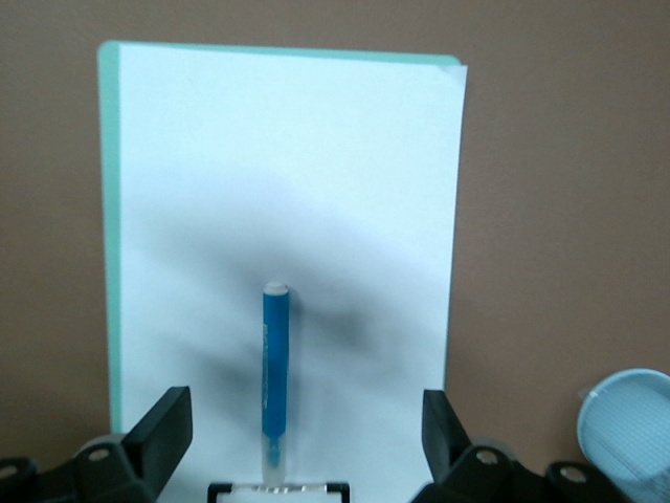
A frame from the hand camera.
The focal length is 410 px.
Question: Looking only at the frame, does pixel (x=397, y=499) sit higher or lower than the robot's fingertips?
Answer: Lower

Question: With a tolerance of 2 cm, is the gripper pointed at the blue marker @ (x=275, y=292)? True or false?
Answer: False

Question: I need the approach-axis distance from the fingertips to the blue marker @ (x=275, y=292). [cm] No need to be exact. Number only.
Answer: 9

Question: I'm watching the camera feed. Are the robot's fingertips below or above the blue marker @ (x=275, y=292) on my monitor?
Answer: Below

